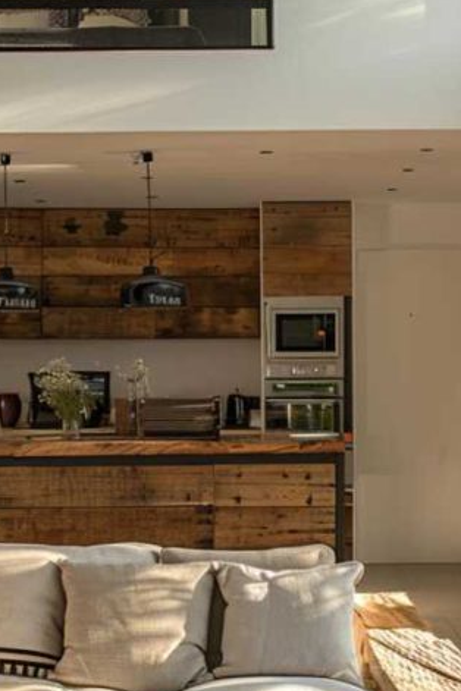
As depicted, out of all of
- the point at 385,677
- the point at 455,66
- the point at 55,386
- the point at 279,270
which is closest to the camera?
the point at 385,677

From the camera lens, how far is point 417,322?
403 inches

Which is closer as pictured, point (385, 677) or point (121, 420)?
point (385, 677)

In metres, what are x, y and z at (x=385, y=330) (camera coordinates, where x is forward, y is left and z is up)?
(10.21, -1.14, 0.10)

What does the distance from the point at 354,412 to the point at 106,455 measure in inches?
127

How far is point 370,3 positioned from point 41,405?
441 centimetres

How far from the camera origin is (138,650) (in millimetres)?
4271

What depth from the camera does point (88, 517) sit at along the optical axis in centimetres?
739

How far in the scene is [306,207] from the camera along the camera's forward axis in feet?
32.9

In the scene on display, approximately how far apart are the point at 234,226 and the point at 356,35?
324 centimetres

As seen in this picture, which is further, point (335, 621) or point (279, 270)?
point (279, 270)

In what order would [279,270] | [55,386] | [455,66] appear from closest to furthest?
[455,66]
[55,386]
[279,270]

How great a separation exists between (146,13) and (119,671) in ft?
14.3

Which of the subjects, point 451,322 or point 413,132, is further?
point 451,322

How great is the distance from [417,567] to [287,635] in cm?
586

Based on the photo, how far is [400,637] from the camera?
14.9 ft

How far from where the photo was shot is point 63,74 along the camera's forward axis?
7197 millimetres

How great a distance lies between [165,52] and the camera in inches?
283

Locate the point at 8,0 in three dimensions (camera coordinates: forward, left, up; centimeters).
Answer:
(724, 115, 177)

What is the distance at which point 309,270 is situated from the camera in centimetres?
1003

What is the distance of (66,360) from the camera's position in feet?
34.7

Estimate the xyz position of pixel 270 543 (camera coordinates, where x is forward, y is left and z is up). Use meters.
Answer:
(7.42, -0.22, -1.07)

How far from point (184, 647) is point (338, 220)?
6074mm
